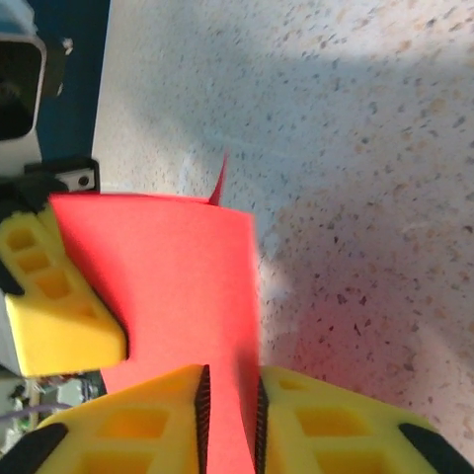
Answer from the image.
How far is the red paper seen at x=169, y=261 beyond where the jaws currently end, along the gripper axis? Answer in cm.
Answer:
1.9
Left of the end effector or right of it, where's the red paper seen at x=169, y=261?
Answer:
left
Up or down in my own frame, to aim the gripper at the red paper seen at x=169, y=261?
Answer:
up
